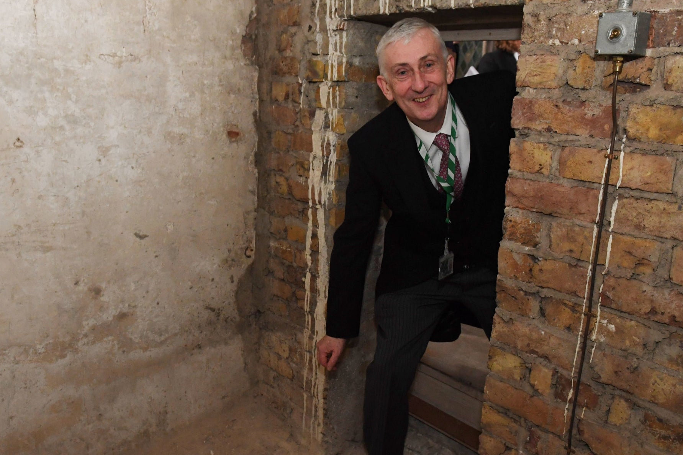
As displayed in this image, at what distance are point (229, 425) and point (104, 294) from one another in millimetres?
873

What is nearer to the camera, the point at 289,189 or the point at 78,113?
the point at 78,113

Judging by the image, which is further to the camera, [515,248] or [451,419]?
[451,419]

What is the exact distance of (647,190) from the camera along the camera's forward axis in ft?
4.93

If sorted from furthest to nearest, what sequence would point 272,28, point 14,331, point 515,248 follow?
1. point 272,28
2. point 14,331
3. point 515,248

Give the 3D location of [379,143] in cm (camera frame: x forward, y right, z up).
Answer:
(219, 13, 29)

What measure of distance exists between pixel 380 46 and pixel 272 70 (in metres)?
0.68

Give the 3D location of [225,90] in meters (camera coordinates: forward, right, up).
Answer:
(2.59, -0.49, 0.57)

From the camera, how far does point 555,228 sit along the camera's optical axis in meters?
1.67

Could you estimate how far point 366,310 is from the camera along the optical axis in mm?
2561

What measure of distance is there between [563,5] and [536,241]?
601 mm

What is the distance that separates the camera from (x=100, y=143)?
2.26m

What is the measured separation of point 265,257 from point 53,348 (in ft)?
3.13

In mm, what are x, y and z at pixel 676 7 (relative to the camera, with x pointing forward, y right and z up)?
(1426, 732, 481)

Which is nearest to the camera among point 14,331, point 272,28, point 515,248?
point 515,248

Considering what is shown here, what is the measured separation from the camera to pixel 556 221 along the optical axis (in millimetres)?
1665

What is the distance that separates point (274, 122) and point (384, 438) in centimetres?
134

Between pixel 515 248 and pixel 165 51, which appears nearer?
pixel 515 248

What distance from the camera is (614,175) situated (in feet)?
5.08

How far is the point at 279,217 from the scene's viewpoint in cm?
267

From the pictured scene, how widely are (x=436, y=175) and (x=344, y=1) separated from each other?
0.72 m

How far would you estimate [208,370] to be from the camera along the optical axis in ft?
9.11

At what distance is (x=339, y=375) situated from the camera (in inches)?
101
